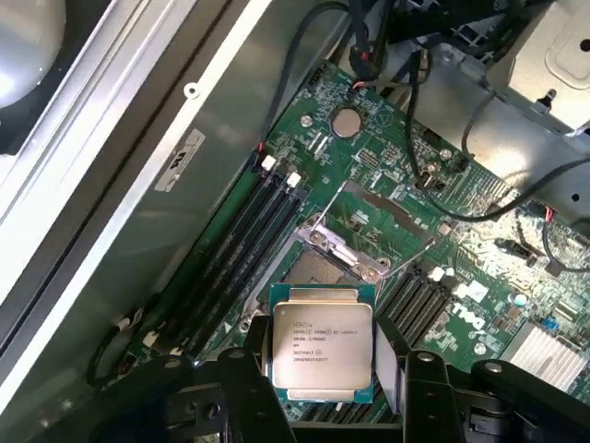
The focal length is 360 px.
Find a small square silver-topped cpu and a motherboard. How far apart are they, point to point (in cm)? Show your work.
Small square silver-topped cpu: pixel (323, 337), depth ≈ 14.1 cm
Motherboard: pixel (330, 209), depth ≈ 25.9 cm
Gap in the image plane ≈ 5.7 cm
Depth gap = 25.9 - 14.1 = 11.8 cm
Total distance = √(gap in the image plane² + depth gap²) = √(5.7² + 11.8²) = 13.1 cm
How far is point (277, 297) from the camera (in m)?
0.153
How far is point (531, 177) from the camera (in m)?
0.266
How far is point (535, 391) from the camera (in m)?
0.088
